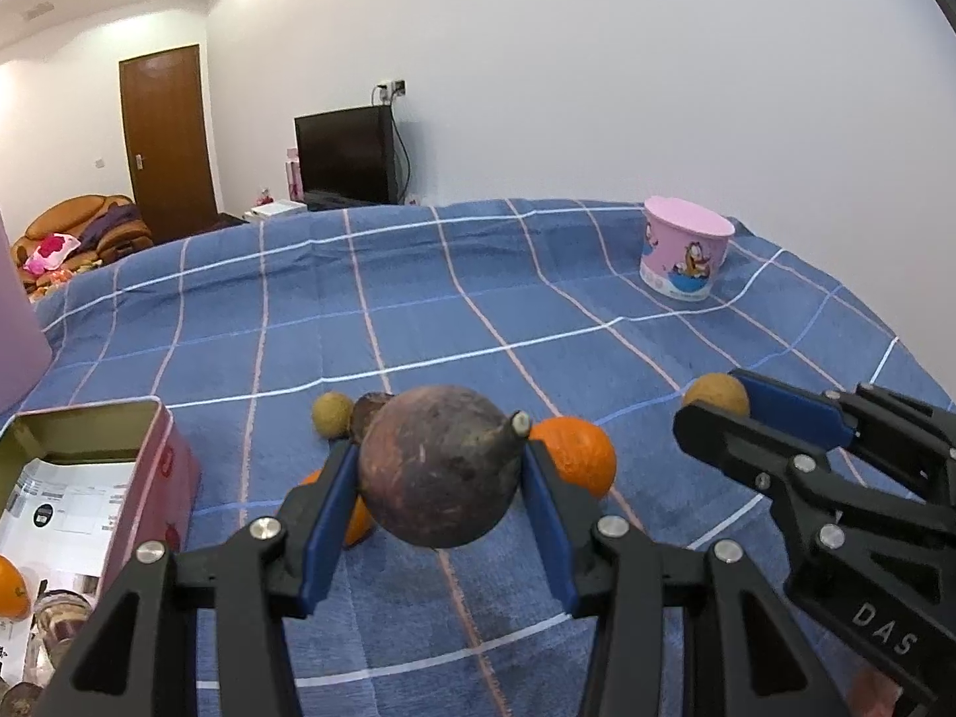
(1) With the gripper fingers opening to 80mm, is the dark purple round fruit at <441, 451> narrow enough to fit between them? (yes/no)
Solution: yes
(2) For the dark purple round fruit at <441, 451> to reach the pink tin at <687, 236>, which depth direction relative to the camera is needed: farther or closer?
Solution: farther
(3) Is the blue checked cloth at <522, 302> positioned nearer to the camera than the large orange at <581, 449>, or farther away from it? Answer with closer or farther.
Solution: farther
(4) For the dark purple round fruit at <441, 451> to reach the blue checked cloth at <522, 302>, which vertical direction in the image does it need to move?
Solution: up
